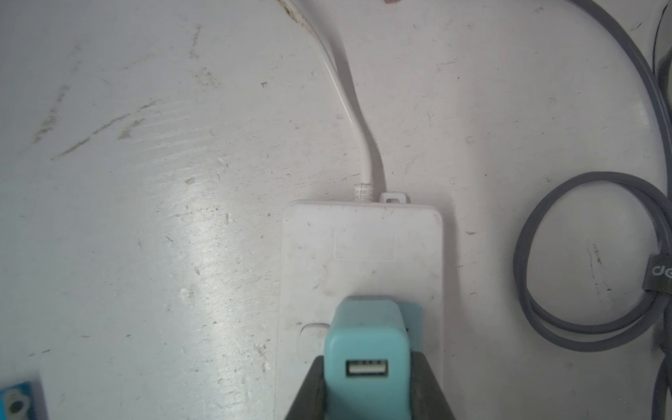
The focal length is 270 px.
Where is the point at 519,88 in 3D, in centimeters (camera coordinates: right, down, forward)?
(11.8, -7.3, 16.7)

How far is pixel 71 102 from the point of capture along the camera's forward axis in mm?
158

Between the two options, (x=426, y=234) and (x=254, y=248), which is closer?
(x=426, y=234)

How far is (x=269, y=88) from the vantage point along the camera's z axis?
16.2 centimetres

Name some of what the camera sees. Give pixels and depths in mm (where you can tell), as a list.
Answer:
- teal charger (365,338): 76 mm
- grey cable (595,177)
- table (117,217): 153 mm
- white power strip (363,250): 126 mm

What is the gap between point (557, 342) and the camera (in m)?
0.145

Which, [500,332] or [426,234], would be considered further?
[500,332]

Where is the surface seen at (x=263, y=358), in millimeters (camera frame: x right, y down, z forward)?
(-40, 77, 147)

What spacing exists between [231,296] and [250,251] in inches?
0.98

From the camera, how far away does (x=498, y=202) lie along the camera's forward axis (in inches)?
6.28

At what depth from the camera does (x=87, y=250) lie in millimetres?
151

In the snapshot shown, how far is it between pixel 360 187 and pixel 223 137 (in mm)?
84

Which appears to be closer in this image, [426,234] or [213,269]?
[426,234]

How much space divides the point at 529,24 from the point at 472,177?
106 mm

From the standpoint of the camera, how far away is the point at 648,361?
0.154m

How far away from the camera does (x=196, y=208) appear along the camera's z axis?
15.4cm

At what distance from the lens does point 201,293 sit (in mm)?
150

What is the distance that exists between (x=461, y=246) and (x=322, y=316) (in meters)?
0.091
